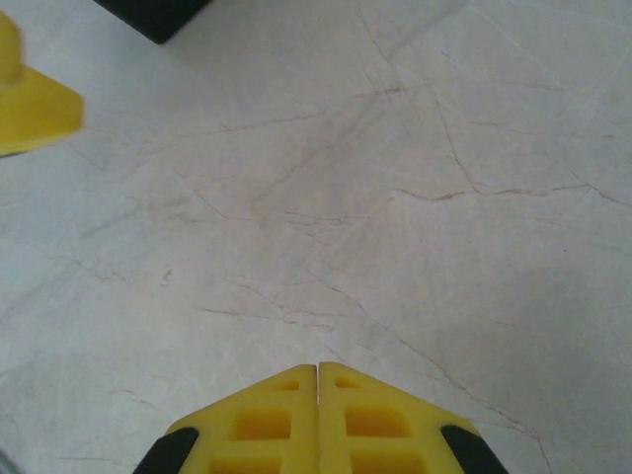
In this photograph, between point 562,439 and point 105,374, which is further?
point 105,374

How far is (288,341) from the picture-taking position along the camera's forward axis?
0.179m

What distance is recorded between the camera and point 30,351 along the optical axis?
28.4 cm

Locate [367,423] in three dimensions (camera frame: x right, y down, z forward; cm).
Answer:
(1.0, 3.4, 7.2)

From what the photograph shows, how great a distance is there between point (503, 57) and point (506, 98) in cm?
1.7

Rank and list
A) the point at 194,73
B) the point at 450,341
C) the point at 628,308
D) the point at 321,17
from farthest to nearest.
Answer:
the point at 194,73, the point at 321,17, the point at 450,341, the point at 628,308

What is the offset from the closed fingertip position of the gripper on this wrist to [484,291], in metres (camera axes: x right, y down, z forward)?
(0.062, -0.015, 0.049)

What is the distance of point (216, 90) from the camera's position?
225 mm

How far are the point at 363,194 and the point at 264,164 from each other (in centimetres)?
5.9

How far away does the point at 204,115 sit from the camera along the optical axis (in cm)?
22.7

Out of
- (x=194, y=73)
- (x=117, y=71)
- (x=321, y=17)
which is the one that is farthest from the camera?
(x=117, y=71)

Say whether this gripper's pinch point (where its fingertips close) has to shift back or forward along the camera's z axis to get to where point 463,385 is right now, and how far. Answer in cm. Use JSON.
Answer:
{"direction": "forward", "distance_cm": 4.8}

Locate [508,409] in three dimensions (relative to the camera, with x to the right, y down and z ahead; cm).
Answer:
(6.8, 5.9, 13.3)

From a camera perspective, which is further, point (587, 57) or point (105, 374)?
point (105, 374)

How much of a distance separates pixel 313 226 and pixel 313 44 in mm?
94

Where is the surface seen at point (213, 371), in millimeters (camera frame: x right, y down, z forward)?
(-50, 68, 198)

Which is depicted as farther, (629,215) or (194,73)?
(194,73)

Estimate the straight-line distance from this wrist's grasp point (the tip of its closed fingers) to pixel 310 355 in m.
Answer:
0.081

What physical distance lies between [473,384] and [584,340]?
0.127 feet

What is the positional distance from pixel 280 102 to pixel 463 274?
0.124m

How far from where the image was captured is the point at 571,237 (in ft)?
0.429

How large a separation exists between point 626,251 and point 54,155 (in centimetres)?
36.2

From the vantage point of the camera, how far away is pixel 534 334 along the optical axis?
5.21 inches

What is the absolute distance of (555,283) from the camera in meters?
0.131

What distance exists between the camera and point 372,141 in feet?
0.564

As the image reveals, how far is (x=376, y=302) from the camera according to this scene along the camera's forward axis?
16.1 centimetres

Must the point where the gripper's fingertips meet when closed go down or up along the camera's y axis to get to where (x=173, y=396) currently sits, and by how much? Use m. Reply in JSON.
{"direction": "down", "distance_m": 0.051}
